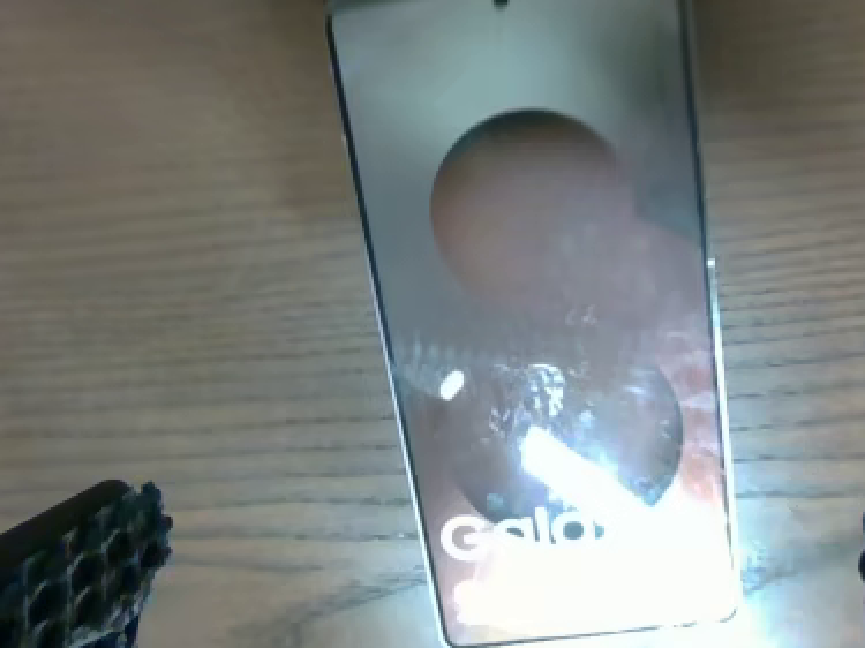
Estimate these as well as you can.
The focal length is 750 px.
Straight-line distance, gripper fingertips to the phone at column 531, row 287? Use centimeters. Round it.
7 cm
